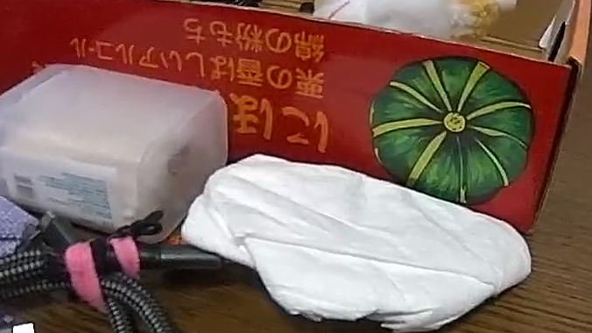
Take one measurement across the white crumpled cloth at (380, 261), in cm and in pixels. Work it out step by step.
Physical size ≈ 10.1 cm
Endpoints: (195, 202), (493, 297)
Size in the image = √((493 − 195)² + (297 − 202)²) = 313 px
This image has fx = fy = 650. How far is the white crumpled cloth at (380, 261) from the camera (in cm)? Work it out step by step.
Depth = focal length × physical size / size in the image = 650 × 10.1 / 313 = 21.0 cm
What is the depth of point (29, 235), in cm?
20.0
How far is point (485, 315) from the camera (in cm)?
20.7
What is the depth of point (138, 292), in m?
0.18
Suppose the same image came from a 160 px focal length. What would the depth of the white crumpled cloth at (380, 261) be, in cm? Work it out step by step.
Depth = focal length × physical size / size in the image = 160 × 10.1 / 313 = 5.2 cm
